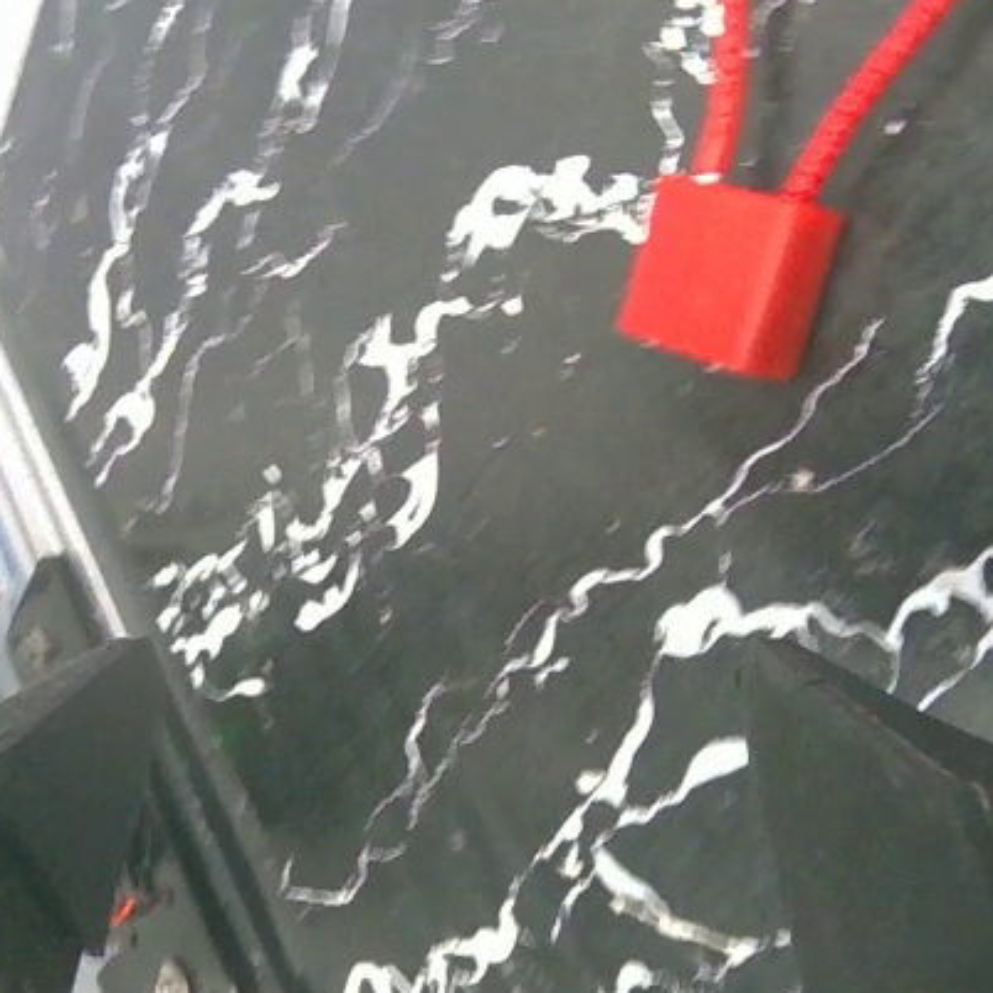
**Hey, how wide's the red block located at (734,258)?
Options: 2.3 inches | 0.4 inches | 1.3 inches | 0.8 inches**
1.3 inches

